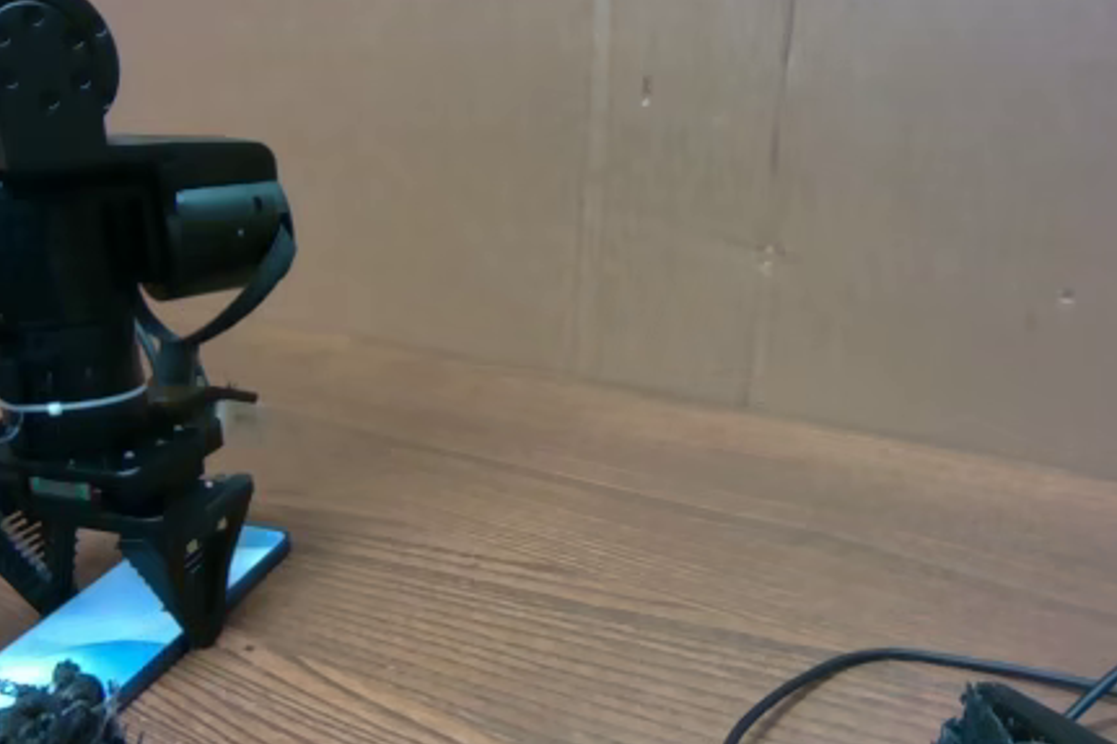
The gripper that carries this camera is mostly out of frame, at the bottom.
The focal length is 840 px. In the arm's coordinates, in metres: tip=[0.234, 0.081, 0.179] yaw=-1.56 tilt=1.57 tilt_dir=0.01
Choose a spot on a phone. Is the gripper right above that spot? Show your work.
Phone: at (92, 639)
Spot straight below the gripper: below the picture
Error right in the picture ≈ -0.209 m
Error up in the picture ≈ 0.232 m
Picture right, in the arm's axes = (cos(yaw), sin(yaw)) = (cos(-1.56), sin(-1.56)) = (0.011, -1.000)
Picture up, in the arm's axes = (-sin(yaw), cos(yaw)) = (1.000, 0.011)
Move = error right × picture right + error up × picture up = -0.209 × (0.011, -1.000) + 0.232 × (1.000, 0.011) = (0.230, 0.212) m
New position = tip + move = (0.234, 0.081) + (0.230, 0.212) = (0.464, 0.293) m
Length of the move = √(0.230² + 0.212²) = 0.313 m
Lined up (within 0.02 m)? 0.313 ≥ 0.02, so no
